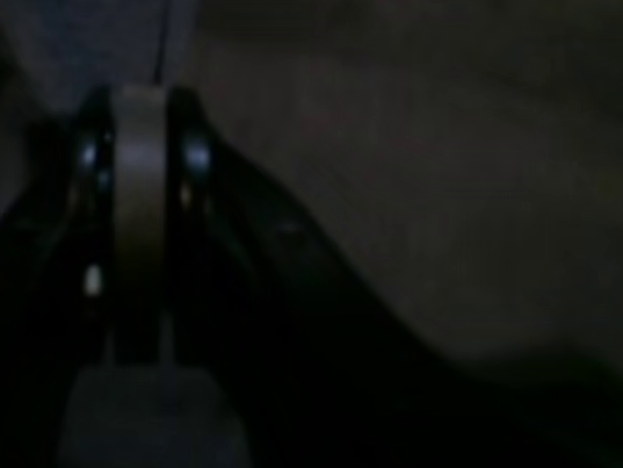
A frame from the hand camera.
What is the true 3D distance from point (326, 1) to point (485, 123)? ~5.1 cm
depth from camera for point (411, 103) ~16.4 cm
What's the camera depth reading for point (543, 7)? ~16.7 cm
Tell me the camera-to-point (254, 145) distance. ~15.5 cm
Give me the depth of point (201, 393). ~16.0 cm
